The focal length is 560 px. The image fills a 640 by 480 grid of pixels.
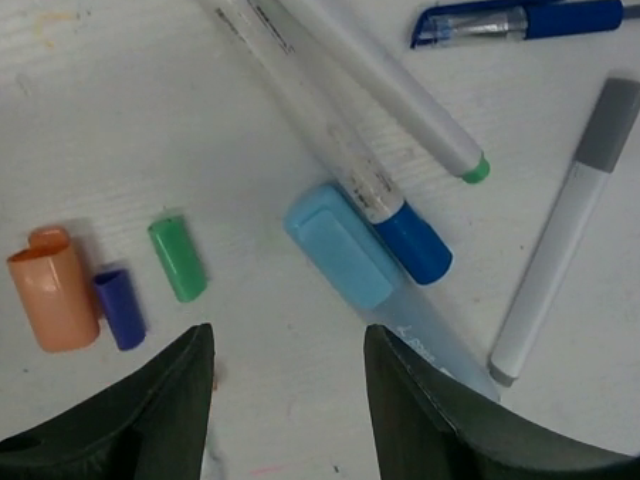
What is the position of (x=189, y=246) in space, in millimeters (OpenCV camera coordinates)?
(-48, 2, 203)

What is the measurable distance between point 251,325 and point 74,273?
0.230ft

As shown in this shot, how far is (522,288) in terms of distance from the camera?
22.0cm

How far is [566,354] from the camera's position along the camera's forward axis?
0.23 m

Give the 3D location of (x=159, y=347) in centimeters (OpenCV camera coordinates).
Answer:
(-6.5, 4.3, 22.4)

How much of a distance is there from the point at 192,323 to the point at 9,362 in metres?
0.08

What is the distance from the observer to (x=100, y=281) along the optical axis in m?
0.20

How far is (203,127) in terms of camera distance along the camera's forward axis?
7.53 inches

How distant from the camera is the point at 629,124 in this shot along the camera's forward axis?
0.622 ft

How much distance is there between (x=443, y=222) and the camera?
21.0 cm

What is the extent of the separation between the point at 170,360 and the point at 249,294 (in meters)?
0.10

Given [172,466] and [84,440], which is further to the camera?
[172,466]

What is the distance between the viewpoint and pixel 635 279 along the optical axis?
22.3 cm

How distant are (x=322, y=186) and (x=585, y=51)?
0.10 meters

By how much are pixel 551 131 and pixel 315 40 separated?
0.290ft

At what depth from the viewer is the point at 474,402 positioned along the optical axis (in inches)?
3.68

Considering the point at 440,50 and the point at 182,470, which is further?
the point at 440,50

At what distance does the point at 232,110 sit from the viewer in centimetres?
19.0

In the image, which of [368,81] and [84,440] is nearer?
[84,440]

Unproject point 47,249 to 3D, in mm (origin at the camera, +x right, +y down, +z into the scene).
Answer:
(-98, 3, 195)

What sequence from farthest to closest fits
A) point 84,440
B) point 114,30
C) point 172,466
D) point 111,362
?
point 111,362 > point 114,30 > point 172,466 > point 84,440

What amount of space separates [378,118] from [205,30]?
65 millimetres

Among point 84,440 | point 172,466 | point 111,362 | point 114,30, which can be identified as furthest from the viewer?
point 111,362
